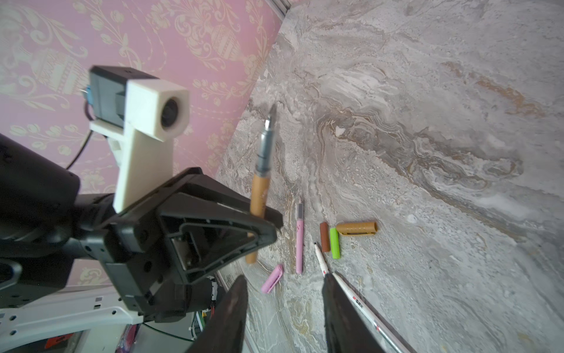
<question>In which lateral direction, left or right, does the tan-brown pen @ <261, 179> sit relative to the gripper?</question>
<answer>left</answer>
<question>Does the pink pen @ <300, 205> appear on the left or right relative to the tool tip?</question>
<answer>right</answer>
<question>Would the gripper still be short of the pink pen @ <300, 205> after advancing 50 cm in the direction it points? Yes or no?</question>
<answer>no</answer>
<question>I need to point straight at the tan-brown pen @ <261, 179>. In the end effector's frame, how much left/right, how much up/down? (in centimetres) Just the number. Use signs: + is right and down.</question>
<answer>-1.5, -2.6</answer>
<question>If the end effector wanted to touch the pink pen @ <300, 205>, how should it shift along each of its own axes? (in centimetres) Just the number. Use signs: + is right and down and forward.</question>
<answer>3.2, 12.5, 24.1</answer>
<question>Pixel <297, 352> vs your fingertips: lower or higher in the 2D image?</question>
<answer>lower</answer>
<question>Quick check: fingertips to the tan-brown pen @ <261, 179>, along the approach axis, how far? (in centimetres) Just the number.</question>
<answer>5.3</answer>
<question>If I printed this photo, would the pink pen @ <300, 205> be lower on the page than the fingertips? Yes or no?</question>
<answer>no</answer>
